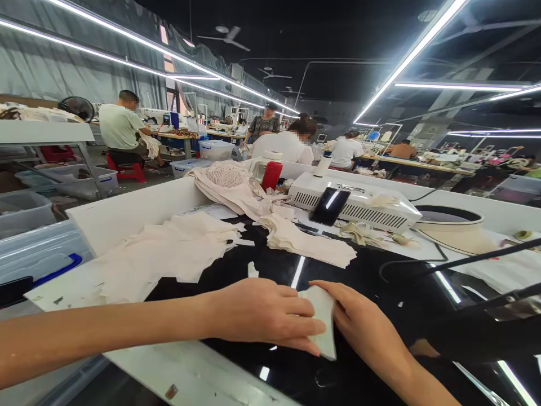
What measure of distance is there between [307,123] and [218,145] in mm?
1667

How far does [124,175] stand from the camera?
1871mm

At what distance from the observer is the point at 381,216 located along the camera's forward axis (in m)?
0.606

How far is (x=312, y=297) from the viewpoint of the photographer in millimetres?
281

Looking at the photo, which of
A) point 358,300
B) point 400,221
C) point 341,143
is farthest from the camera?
point 341,143

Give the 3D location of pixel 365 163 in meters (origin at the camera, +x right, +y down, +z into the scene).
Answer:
(1.793, -1.019, 3.647)

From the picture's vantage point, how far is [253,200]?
1.787 ft

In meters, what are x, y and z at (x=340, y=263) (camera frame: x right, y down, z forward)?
(0.154, 0.180, 0.420)

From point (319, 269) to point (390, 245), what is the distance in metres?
0.257

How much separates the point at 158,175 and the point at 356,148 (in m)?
3.178

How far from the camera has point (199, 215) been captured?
1.400ft

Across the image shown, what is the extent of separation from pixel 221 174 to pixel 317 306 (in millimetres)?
424

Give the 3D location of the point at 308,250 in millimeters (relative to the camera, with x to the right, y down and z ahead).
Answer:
(85, 146, 423)

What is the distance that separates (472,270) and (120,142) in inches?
107.93

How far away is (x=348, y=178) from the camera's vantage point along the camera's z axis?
0.796 metres

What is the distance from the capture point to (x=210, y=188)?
465 millimetres

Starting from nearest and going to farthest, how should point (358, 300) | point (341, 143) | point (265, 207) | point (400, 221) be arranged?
point (358, 300)
point (265, 207)
point (400, 221)
point (341, 143)

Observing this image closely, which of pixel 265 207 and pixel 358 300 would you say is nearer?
pixel 358 300

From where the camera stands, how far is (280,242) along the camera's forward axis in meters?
0.405

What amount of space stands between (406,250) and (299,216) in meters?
0.315

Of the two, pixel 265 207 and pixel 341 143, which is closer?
pixel 265 207

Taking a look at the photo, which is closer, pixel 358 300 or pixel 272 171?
pixel 358 300

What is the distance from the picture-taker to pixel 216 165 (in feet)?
1.618
